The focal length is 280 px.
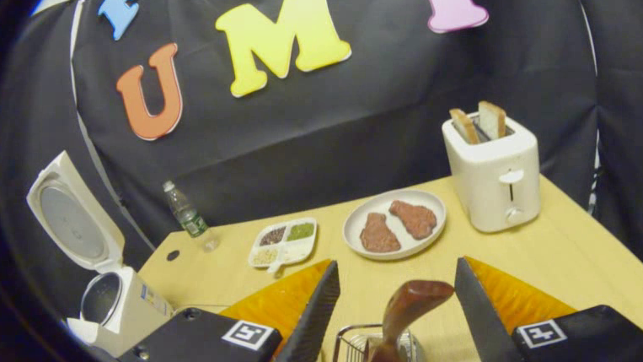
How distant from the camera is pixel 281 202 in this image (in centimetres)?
80.9

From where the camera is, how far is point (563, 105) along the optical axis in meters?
0.509

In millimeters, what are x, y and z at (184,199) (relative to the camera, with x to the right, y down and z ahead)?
(-360, 60, 628)

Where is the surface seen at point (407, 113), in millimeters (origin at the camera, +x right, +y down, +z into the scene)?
(215, -196, 642)

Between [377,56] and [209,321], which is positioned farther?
[377,56]

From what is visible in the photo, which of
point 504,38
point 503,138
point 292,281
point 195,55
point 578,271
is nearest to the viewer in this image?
point 292,281

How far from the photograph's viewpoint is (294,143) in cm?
72.8

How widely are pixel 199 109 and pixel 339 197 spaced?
0.524m

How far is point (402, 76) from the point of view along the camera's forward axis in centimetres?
60.4

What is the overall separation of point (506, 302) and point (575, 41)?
0.880 metres

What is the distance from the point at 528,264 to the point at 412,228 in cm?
21.7

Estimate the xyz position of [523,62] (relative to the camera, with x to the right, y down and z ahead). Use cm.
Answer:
(52.2, -36.4, 50.1)

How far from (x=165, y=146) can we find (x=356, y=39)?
707 mm

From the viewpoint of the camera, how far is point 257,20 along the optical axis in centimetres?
62.7

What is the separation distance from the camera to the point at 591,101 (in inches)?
18.37

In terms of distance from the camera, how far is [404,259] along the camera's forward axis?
0.408m

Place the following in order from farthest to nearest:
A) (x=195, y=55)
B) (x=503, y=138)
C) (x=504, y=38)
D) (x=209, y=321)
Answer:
(x=195, y=55) → (x=504, y=38) → (x=503, y=138) → (x=209, y=321)

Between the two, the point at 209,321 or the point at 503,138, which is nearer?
the point at 209,321

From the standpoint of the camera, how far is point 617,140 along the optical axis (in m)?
0.411

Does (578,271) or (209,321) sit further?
(578,271)

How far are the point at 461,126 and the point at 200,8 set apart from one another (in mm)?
850

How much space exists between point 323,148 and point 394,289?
468 millimetres

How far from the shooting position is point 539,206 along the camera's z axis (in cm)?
31.9
